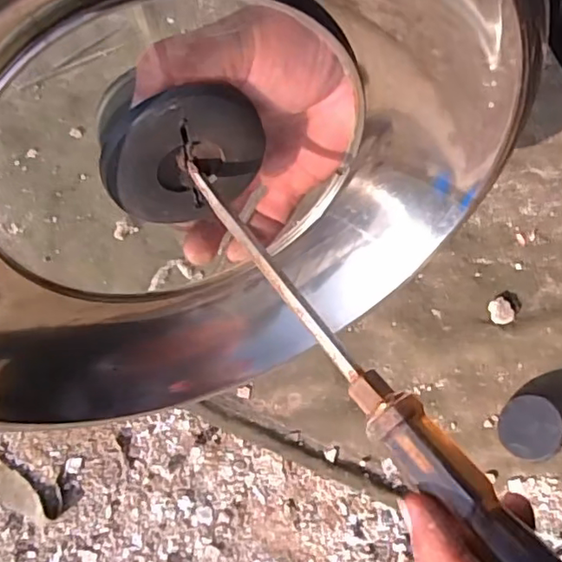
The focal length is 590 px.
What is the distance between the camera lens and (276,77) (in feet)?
0.790

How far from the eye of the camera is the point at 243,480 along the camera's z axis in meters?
0.558

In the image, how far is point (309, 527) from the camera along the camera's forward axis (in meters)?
0.545

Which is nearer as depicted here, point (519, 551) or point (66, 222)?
point (519, 551)

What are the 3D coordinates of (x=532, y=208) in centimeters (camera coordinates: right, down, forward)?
(25.2, -7.3, 57.8)

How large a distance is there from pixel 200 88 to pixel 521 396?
438mm

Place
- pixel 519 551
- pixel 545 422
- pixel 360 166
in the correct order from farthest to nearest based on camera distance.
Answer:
pixel 545 422 → pixel 360 166 → pixel 519 551

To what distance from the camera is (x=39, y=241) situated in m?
0.578

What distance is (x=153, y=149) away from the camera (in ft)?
0.772

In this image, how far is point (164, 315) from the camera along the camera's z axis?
0.949 ft

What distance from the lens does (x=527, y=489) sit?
539 mm

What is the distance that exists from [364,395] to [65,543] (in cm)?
45.9

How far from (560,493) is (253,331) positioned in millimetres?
388

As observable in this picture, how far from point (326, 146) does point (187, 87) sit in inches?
3.15

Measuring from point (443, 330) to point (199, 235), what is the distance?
1.085ft

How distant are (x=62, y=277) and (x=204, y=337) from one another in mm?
330

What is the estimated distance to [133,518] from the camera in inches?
21.85

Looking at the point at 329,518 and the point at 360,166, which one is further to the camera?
the point at 329,518

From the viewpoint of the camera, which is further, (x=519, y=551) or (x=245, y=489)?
(x=245, y=489)

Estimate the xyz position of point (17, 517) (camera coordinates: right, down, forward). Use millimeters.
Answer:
(-243, 219, 560)

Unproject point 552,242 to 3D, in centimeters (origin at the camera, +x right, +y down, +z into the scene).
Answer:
(27.0, -3.9, 57.2)

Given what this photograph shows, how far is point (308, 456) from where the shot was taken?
21.97 inches

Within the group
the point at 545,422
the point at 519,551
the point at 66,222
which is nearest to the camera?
the point at 519,551
